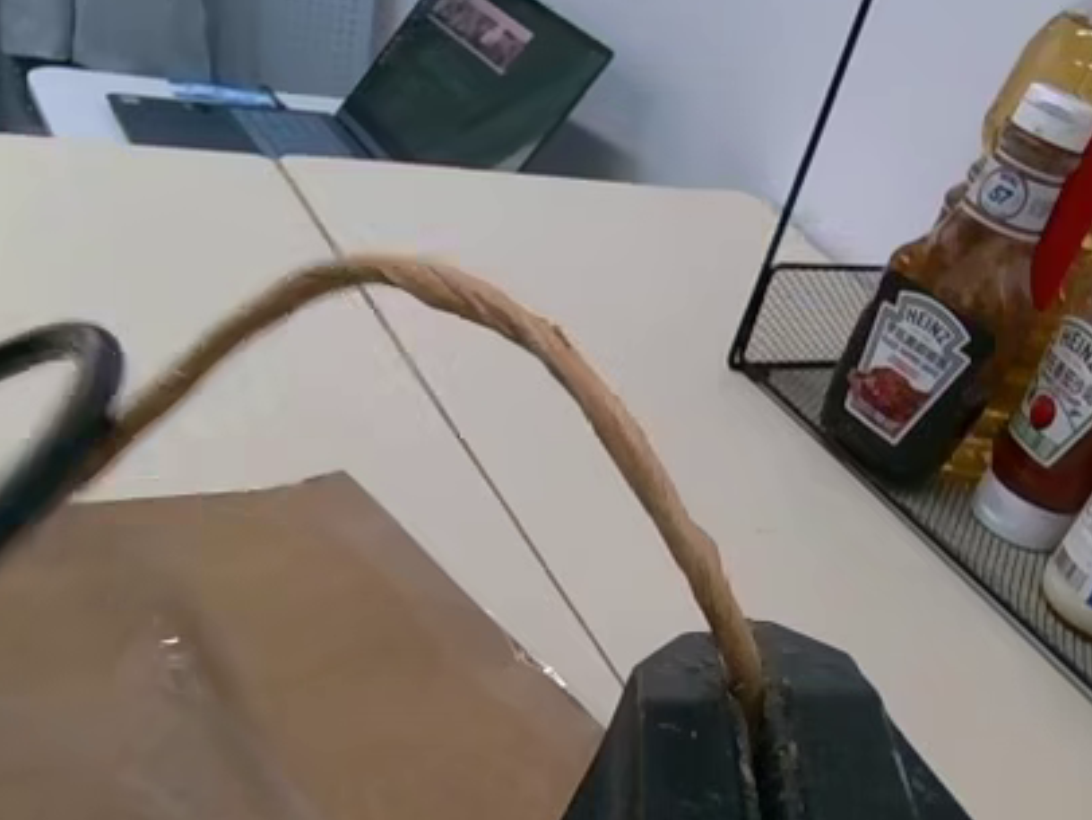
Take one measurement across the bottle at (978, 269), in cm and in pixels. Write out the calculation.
Real size ≈ 18.4 cm
Endpoints: (857, 454), (1086, 106)
Size in pixels = √((1086 − 857)² + (454 − 106)²) = 417 px
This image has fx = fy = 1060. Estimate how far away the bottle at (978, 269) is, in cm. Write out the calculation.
Distance = focal length × real size ÷ size in pixels = 1060 × 18.4 ÷ 417 = 46.8 cm
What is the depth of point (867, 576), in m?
0.472
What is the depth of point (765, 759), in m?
0.073
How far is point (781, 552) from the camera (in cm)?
47.0
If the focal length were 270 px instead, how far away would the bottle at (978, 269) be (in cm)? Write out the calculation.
Distance = focal length × real size ÷ size in pixels = 270 × 18.4 ÷ 417 = 11.9 cm
